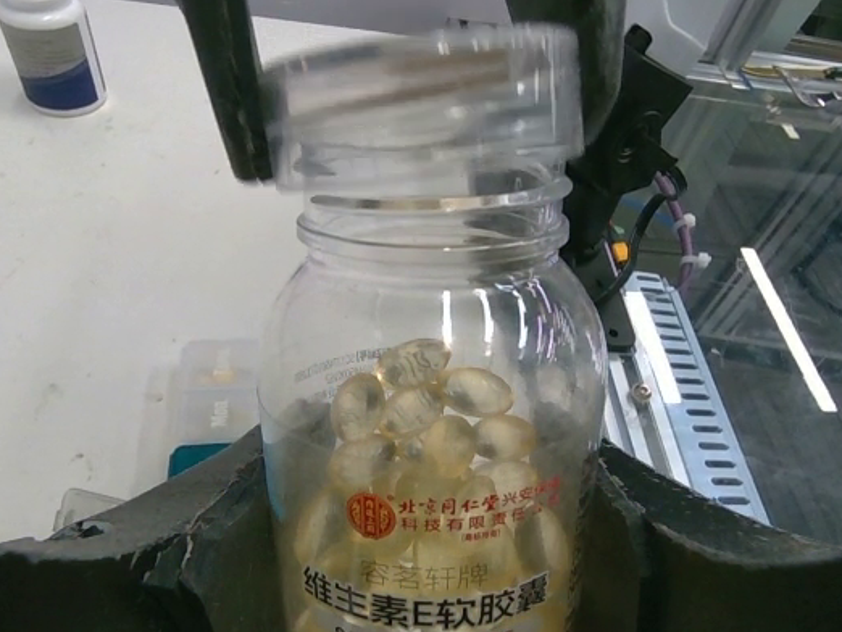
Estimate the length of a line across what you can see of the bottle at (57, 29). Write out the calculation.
Real size ≈ 5.1 cm
Edges: (9, 46), (88, 19)
Size in pixels = √((88 - 9)² + (46 - 19)²) = 83 px
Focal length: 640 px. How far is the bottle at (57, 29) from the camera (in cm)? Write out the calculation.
Depth = focal length × real size / size in pixels = 640 × 5.1 / 83 = 39.3 cm
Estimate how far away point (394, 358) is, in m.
0.071
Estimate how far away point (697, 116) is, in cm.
57.7
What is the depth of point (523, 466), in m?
0.076
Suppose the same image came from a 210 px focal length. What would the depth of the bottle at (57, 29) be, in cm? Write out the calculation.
Depth = focal length × real size / size in pixels = 210 × 5.1 / 83 = 12.9 cm
